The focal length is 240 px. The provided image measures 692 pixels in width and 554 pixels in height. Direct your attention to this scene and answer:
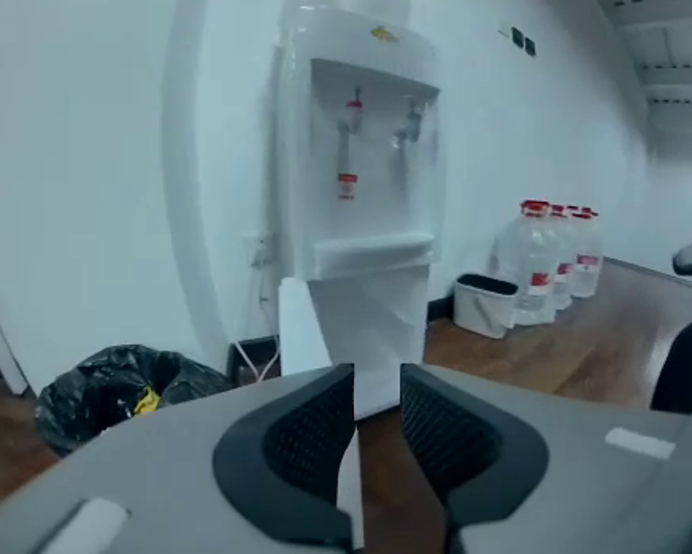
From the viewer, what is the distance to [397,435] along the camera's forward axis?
0.512m

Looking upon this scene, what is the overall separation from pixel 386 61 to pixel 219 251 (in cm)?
60.1

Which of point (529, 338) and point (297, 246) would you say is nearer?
point (297, 246)

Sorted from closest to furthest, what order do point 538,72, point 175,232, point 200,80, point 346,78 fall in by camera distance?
point 346,78 → point 175,232 → point 200,80 → point 538,72

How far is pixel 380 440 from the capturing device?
504mm

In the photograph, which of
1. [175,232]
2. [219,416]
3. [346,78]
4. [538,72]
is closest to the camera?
[219,416]

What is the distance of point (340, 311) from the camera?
0.461 metres

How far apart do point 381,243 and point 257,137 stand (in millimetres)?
450

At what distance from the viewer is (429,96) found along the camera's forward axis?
342 mm

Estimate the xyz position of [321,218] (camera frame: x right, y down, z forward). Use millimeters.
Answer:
(-41, -94, 378)

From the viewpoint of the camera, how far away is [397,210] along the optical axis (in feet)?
1.387

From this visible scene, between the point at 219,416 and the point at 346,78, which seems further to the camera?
the point at 346,78

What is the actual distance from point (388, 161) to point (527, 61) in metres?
1.174

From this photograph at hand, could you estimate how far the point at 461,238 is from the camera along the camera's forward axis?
895mm

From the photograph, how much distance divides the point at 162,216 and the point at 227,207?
0.887 feet

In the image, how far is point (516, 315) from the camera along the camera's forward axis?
0.867 meters

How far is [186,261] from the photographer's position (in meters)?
0.435

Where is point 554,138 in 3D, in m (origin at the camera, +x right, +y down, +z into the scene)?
(1.094, -0.726, 0.862)

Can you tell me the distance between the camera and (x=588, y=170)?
1.016 m

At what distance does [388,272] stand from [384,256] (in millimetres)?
66

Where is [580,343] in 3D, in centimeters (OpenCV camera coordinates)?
(95.9, 30.5, 71.5)

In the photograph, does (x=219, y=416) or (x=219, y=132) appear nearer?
(x=219, y=416)

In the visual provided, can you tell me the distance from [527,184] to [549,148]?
28.7cm
